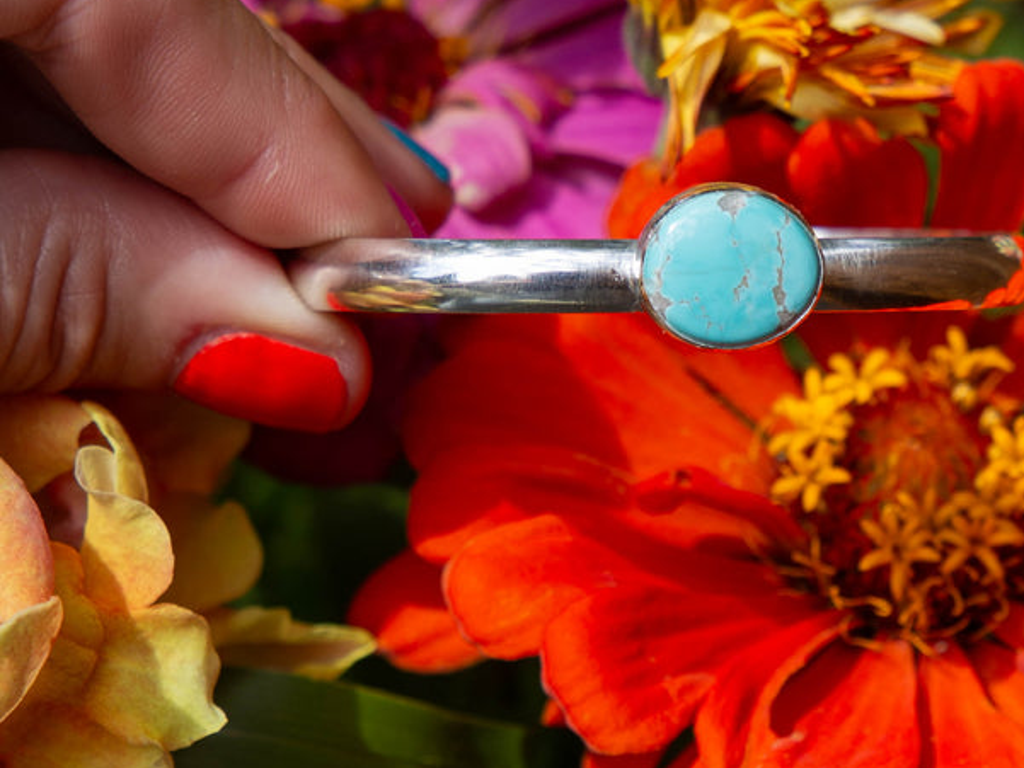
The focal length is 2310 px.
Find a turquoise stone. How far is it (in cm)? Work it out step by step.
Position in the image: (728, 266)
Opposite edges: (641, 264), (822, 271)
Apparent size = sqrt((822 - 641)^2 + (271 - 264)^2) = 181 px
Actual size ≈ 1.4 cm
Depth = focal length * actual size / apparent size = 2310 * 1.4 / 181 = 17.9 cm
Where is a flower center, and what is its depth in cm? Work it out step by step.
Position in the image: (917, 491)
Opposite edges: (811, 368), (1012, 596)
Apparent size = sqrt((1012 - 811)^2 + (596 - 368)^2) = 304 px
Actual size ≈ 3.0 cm
Depth = focal length * actual size / apparent size = 2310 * 3.0 / 304 = 22.8 cm
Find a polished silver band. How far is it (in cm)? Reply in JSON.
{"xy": [632, 283], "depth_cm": 18.5}
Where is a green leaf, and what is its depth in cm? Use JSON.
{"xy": [360, 756], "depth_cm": 20.0}
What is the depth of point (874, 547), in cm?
22.5
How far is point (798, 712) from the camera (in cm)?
20.0
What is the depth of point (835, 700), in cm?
20.2
